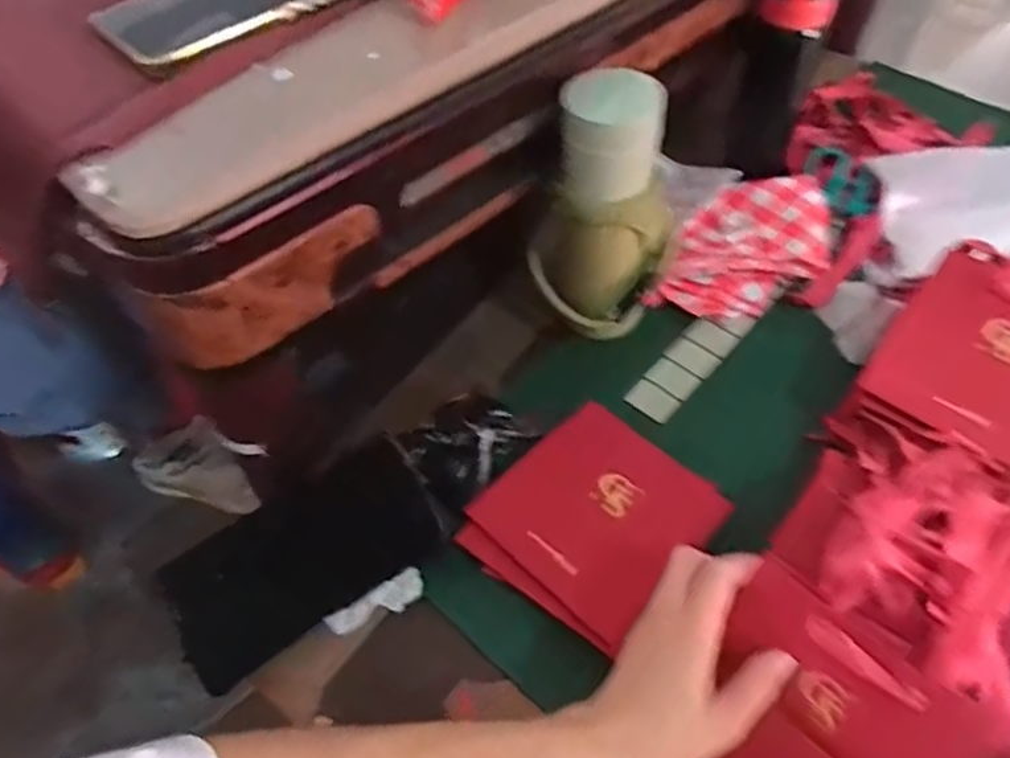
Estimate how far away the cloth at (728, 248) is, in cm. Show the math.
Endpoints: (648, 305), (821, 188)
Real span: about 20.0 cm
Span in the image = sqrt((821 - 648)^2 + (305 - 188)^2) = 209 px
Focal length: about 740 px
Distance from the camera = focal length * real span / span in the image = 740 * 20.0 / 209 = 70.8 cm
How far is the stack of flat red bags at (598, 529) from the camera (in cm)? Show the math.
Endpoints: (493, 479), (644, 604)
Real span: about 14.4 cm
Span in the image = sqrt((644 - 493)^2 + (604 - 479)^2) = 196 px
Distance from the camera = focal length * real span / span in the image = 740 * 14.4 / 196 = 54.4 cm
